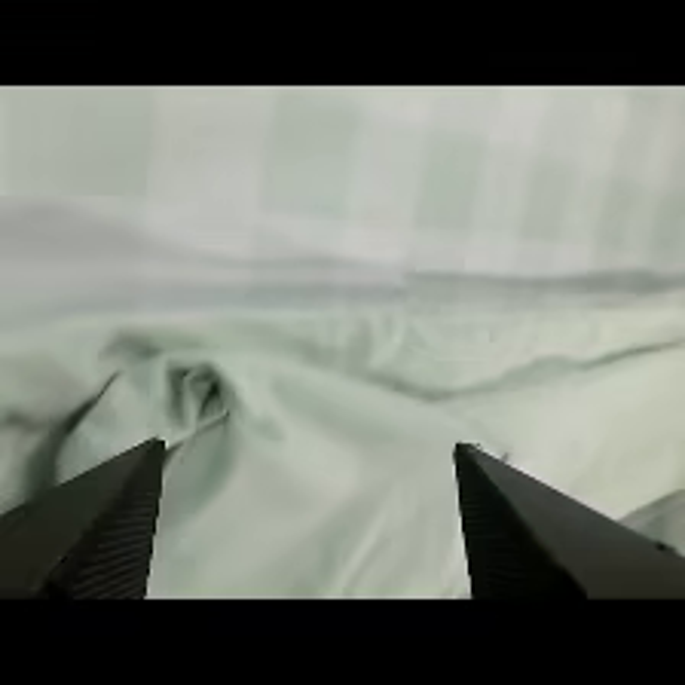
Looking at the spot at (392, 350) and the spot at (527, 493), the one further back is the spot at (392, 350).
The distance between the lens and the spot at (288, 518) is 0.280m.
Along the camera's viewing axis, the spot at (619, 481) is 0.489m out.
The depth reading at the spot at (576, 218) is 0.360m.
